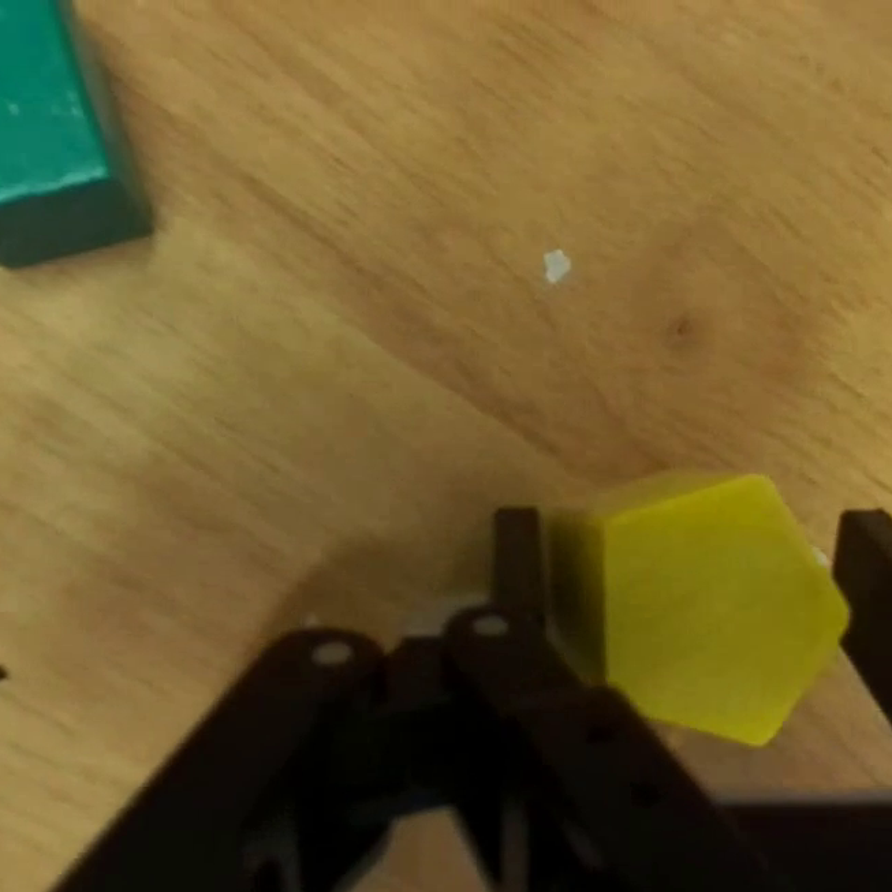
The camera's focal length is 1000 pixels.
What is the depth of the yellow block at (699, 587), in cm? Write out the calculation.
True span: about 3.9 cm
Endpoints: (699, 474), (699, 728)
Span in the image = 728 - 474 = 254 px
Depth = focal length * true span / span in the image = 1000 * 3.9 / 254 = 15.4 cm
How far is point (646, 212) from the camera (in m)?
0.184
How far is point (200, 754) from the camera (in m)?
0.098
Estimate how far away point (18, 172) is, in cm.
13.3
